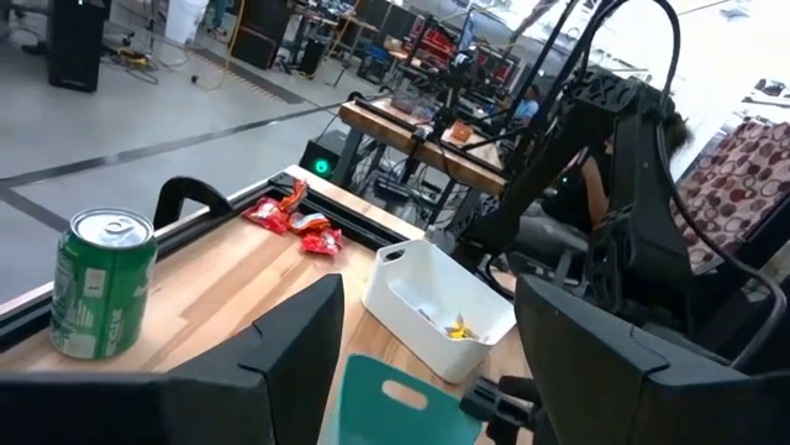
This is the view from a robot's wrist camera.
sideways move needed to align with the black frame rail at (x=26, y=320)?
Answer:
32.1 cm left
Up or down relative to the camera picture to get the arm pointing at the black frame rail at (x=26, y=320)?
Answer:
down
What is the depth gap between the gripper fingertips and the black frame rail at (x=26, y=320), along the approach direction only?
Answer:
18.7 cm
